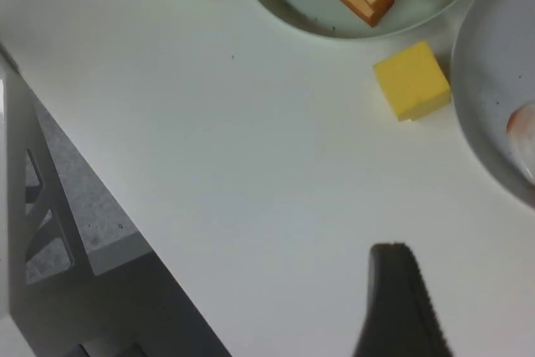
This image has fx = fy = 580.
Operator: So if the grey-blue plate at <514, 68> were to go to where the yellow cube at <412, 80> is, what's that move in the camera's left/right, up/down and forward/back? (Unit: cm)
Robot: left by 6.8 centimetres, then down by 0.9 centimetres, then back by 1.6 centimetres
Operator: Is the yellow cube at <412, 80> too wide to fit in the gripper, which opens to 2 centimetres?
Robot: yes
